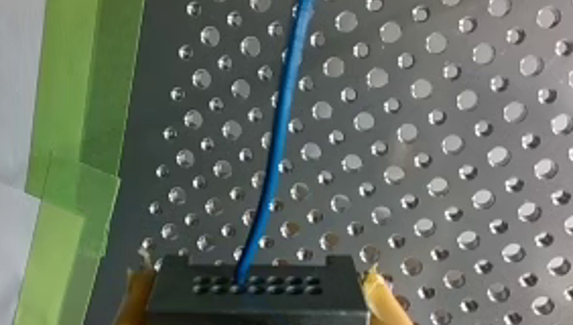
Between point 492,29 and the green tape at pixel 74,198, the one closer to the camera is point 492,29.
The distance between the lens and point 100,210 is 12 inches.
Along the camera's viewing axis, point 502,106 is 11 inches out.
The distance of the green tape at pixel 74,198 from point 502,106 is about 8 inches.
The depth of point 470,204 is 11 inches.
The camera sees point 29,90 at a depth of 12 inches.
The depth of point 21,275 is 13 inches.
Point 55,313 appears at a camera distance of 13 inches.
